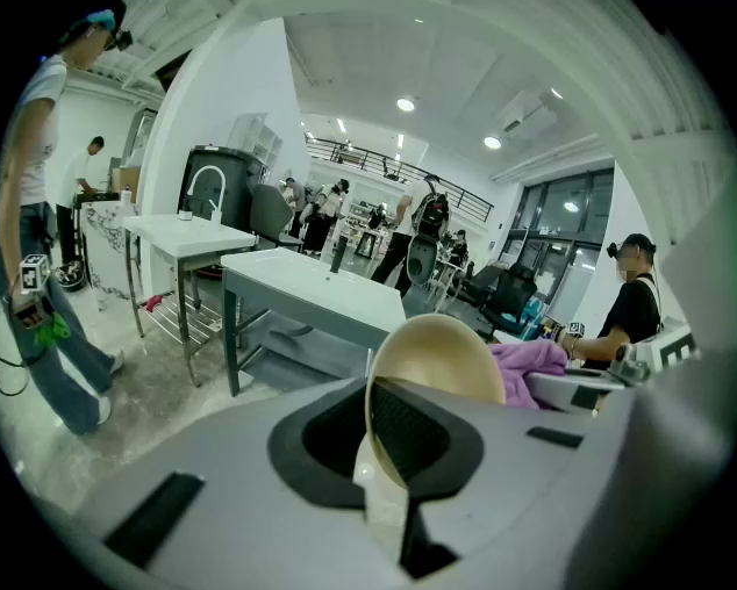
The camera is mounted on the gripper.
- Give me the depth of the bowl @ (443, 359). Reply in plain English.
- The bowl @ (443, 359) sits about 5.2 in away.
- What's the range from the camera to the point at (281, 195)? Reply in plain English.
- It's roughly 42.6 in from the lens.
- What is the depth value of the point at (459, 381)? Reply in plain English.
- I'd estimate 5.0 in.
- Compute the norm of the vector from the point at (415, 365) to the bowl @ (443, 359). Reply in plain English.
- It's about 0.9 in.
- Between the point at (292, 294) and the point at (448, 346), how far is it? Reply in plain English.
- Close to 17.8 in.
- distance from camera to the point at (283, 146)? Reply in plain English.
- 90.3 in from the camera.
